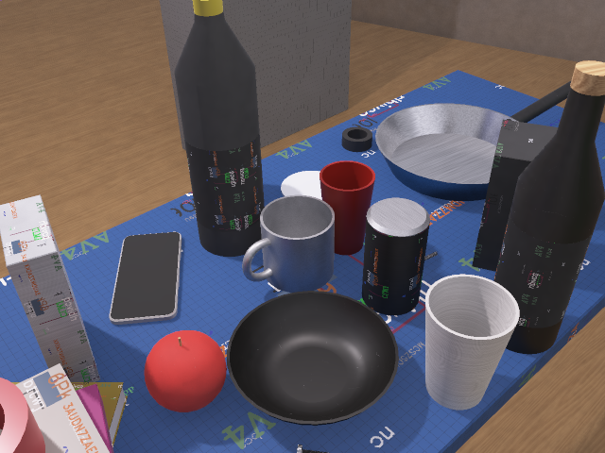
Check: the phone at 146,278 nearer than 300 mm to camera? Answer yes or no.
no
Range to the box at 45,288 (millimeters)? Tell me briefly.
I'd estimate 536 mm.
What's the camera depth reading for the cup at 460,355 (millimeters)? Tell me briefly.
532 mm or so.
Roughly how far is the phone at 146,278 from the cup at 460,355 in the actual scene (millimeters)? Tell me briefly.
They're about 385 mm apart.
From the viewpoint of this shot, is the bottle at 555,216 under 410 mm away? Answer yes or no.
no
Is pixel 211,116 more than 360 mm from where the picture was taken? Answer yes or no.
yes
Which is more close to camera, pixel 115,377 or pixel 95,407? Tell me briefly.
I'd say pixel 95,407.
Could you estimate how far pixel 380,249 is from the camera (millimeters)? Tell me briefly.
Depth: 636 mm.
